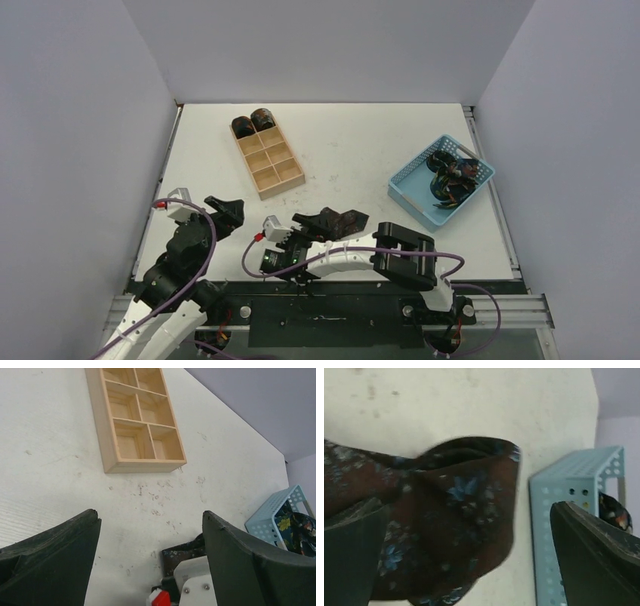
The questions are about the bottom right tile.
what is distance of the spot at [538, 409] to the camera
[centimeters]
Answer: 44.8 centimeters
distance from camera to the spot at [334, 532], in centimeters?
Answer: 9.6 centimeters
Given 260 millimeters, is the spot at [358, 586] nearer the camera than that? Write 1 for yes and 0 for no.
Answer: 1
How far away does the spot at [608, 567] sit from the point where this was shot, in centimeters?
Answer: 8.7 centimeters
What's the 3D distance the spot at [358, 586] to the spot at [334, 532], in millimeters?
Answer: 27 millimeters
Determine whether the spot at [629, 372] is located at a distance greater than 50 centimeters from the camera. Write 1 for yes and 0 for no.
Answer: 1
